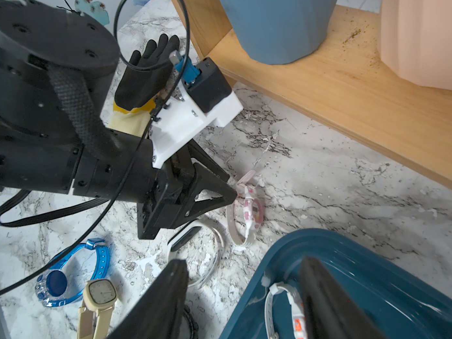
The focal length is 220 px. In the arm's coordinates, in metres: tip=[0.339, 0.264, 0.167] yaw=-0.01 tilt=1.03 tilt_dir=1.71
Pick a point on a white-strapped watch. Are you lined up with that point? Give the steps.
White-strapped watch: pixel (273, 290)
Where the gripper would land if it went straight down: (266, 281)
Error right in the picture ~ 0.002 m
Error up in the picture ~ -0.006 m
Picture right, in the arm's axes = (cos(yaw), sin(yaw)) = (cos(-0.01), sin(-0.01)) = (1.000, -0.010)
Picture up, in the arm's axes = (-sin(yaw), cos(yaw)) = (0.010, 1.000)
Move = error right * picture right + error up * picture up = 0.002 * (1.000, -0.010) + (-0.006) * (0.010, 1.000) = (0.002, -0.006) m
New position = tip + move = (0.339, 0.264) + (0.002, -0.006) = (0.341, 0.258) m
Length of the move = sqrt(0.002**2 + (-0.006)**2) = 0.006 m
Lined up (within 0.02 m)? 0.006 < 0.02, so yes
